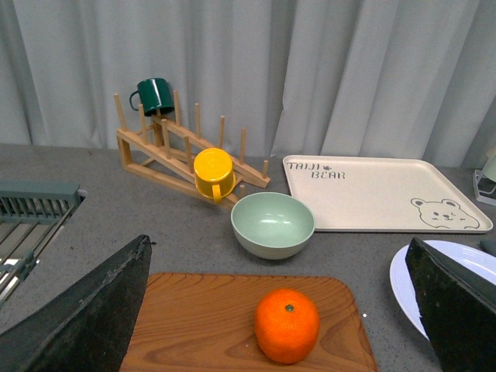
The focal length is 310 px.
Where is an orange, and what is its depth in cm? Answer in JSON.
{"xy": [287, 325], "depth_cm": 32.0}
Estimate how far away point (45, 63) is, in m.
0.658
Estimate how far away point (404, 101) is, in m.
0.702
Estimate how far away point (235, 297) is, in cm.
41.8
